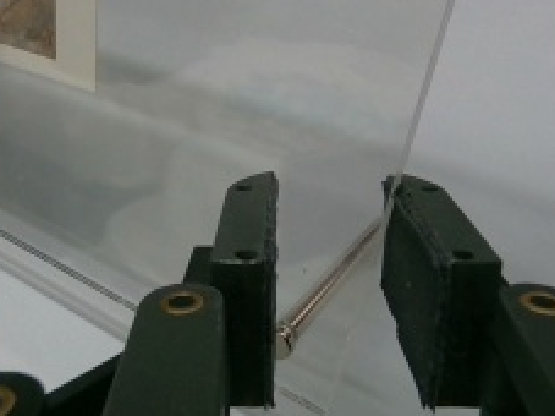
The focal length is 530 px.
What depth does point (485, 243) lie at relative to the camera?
0.078 metres

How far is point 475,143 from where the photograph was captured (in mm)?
184

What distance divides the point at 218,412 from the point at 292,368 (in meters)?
0.094

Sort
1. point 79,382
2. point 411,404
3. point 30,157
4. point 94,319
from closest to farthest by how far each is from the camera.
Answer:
point 79,382 → point 411,404 → point 94,319 → point 30,157

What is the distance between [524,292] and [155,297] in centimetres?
5.0

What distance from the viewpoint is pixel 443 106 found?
19.5cm

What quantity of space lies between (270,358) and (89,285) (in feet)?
0.341

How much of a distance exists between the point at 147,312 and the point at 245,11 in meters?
0.202

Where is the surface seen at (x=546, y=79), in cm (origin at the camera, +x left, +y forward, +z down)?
(-10.3, 19.8, -4.9)

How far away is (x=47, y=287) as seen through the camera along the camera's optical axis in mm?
167

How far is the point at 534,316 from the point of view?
67 millimetres

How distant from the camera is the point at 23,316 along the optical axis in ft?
0.533

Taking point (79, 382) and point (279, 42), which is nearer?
point (79, 382)

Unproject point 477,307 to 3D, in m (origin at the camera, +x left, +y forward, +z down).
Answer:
(-0.028, 0.075, 0.014)

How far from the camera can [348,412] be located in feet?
0.448

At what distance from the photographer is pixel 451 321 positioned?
76 mm

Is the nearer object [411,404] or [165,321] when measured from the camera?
[165,321]

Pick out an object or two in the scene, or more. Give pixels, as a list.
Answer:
- metal pin [331, 287]
